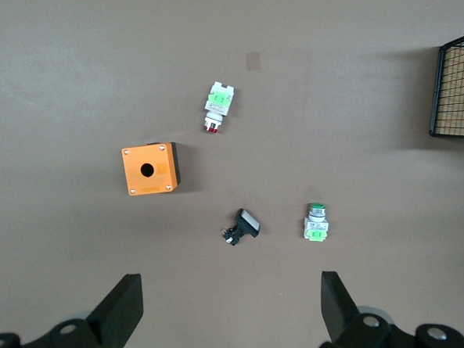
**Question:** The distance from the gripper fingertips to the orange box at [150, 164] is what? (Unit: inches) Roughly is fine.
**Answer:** 14 inches away.

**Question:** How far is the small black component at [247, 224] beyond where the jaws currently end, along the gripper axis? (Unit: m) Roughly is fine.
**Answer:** I'd say 0.36 metres.

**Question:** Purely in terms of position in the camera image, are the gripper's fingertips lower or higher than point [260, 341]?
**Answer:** The gripper's fingertips are higher in the camera image.

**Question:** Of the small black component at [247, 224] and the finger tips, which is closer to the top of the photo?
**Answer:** The small black component at [247, 224] is nearer the top of the photo than the finger tips.

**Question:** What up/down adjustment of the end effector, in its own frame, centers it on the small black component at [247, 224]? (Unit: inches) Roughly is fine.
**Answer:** Move 3 inches down.

